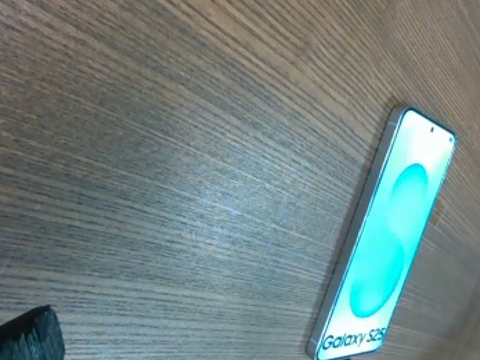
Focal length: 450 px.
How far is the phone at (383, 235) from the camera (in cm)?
25.4
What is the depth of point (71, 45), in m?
0.118
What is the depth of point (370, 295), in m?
0.258
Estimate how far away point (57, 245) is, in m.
0.131
